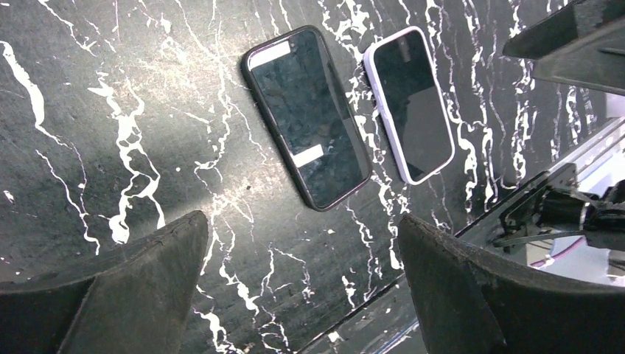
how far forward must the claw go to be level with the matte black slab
Roughly 0.131 m
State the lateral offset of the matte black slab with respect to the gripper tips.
Right 0.005 m
